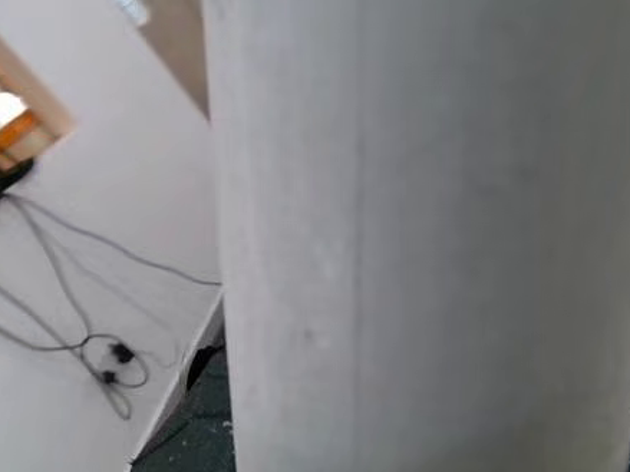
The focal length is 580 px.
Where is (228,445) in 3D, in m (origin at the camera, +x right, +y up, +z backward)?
(-0.010, -0.025, -0.067)

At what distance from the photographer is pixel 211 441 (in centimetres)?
6.8

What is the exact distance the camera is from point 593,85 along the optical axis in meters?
0.046

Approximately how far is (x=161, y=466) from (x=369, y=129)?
0.045m

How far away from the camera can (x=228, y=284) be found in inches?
2.38

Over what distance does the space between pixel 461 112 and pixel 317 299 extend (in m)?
0.020

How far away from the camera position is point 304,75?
0.159 ft

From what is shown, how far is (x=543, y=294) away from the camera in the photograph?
50mm

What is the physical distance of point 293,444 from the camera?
2.15 inches

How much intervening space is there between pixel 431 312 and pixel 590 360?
16 millimetres

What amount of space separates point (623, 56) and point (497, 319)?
0.078 ft

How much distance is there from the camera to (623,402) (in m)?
0.055

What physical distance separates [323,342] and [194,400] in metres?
0.030

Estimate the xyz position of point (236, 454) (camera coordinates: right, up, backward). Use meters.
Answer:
(-0.008, -0.024, -0.061)

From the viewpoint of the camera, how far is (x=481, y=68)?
4.5 cm

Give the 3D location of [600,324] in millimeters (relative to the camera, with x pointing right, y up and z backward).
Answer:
(26, -8, -52)

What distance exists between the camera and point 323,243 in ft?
0.168

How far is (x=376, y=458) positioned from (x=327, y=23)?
3.9 centimetres
